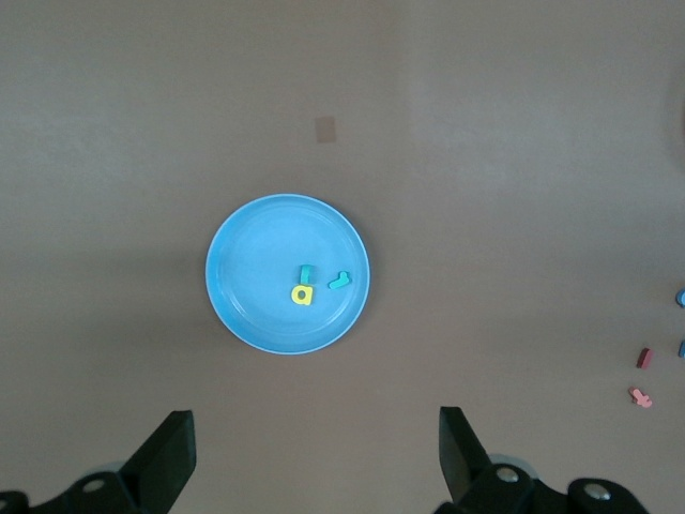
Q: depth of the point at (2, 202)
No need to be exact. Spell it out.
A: Fifty centimetres.
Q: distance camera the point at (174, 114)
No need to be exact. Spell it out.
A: Forty-nine centimetres.
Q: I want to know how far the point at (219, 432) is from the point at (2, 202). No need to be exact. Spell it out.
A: Thirty-nine centimetres.
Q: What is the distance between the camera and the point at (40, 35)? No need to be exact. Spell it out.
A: Forty-seven centimetres.
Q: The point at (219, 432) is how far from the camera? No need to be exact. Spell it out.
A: Fifty-six centimetres.
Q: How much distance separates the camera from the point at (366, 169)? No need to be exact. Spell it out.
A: Fifty-one centimetres.
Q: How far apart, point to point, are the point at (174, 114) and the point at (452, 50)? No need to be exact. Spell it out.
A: Thirty-four centimetres.
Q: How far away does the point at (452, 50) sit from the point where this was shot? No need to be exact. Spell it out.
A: Forty-nine centimetres.
